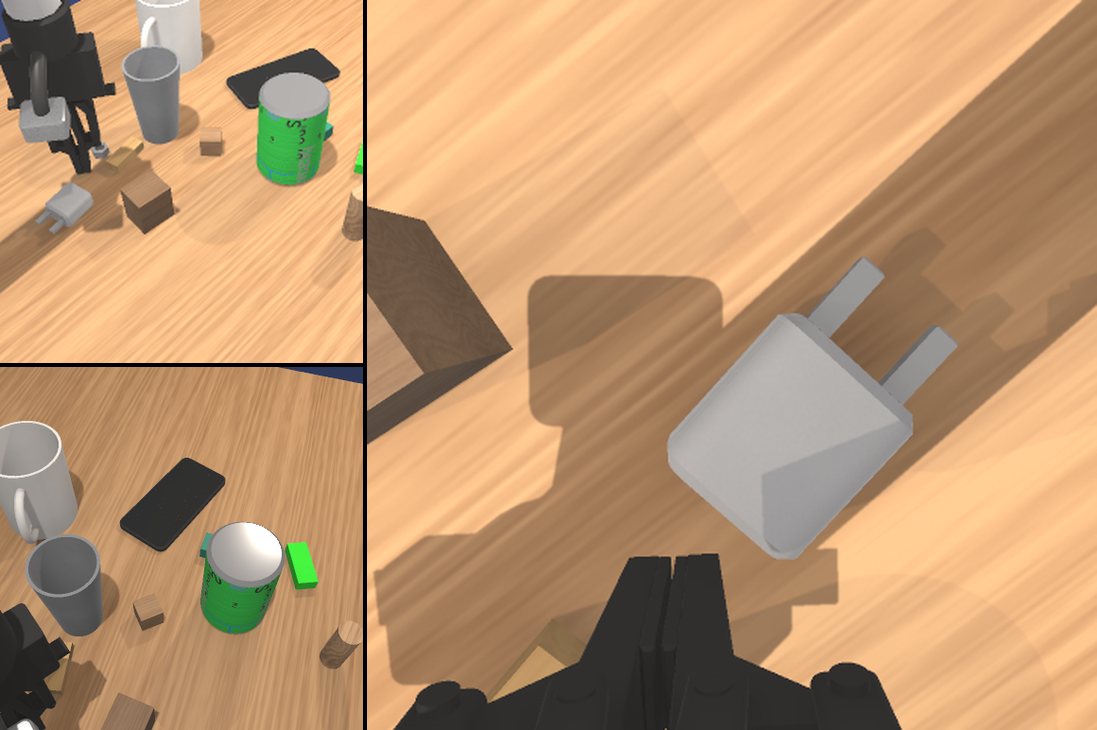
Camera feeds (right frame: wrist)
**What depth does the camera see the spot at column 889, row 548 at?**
160 millimeters

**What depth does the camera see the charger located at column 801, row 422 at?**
132 millimeters

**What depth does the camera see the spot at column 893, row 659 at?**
163 millimeters

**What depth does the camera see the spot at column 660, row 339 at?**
153 millimeters

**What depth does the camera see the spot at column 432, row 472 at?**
155 millimeters

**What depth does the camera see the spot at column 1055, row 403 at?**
157 millimeters

